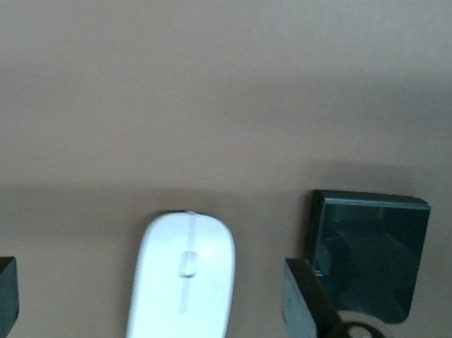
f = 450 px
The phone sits 26.5 centimetres from the camera.
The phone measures 6.9 centimetres across.
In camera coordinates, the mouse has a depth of 26.1 centimetres.
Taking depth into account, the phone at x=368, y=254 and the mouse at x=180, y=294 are 11.3 centimetres apart.
